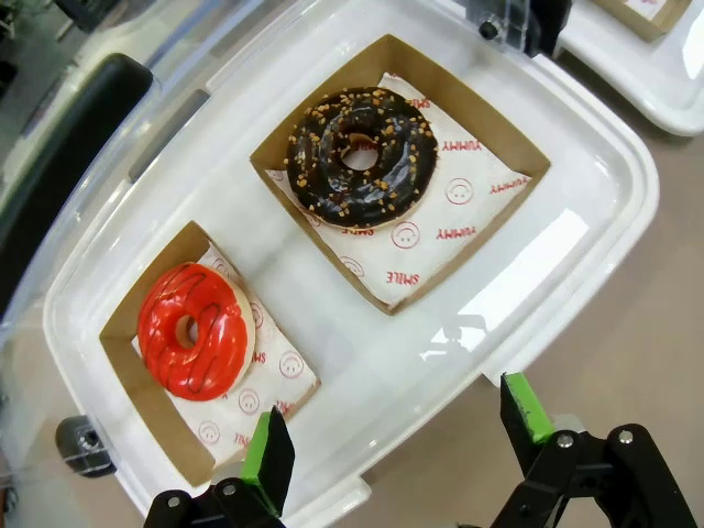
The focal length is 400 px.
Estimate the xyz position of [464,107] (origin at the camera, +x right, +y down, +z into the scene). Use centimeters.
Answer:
(7.4, -10.5, 23.7)

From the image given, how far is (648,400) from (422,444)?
16.1 centimetres

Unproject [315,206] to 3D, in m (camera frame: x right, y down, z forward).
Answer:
(-0.021, -0.038, 0.235)

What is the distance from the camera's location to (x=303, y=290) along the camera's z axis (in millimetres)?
261

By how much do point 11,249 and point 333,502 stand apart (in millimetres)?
223

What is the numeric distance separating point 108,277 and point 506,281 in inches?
12.25

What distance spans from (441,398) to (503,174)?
5.64 inches

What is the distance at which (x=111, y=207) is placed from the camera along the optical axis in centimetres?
29.5

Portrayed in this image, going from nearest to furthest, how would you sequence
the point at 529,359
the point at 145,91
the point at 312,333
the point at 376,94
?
the point at 145,91
the point at 529,359
the point at 376,94
the point at 312,333

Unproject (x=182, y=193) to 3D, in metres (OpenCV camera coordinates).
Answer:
(-0.132, -0.060, 0.291)

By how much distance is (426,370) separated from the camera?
23.6 cm

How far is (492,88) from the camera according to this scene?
0.244m

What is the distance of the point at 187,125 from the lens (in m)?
0.288

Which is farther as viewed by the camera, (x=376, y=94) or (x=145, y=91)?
(x=376, y=94)

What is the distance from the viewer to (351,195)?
0.749 ft

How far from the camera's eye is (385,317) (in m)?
0.246

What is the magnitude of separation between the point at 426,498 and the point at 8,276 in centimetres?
26.1

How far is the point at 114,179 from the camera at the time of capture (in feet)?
0.951

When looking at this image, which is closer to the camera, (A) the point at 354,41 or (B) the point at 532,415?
(B) the point at 532,415

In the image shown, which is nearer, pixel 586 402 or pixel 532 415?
pixel 532 415

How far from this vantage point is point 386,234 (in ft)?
0.824

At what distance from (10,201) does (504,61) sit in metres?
0.284

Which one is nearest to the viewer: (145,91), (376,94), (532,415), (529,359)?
(145,91)
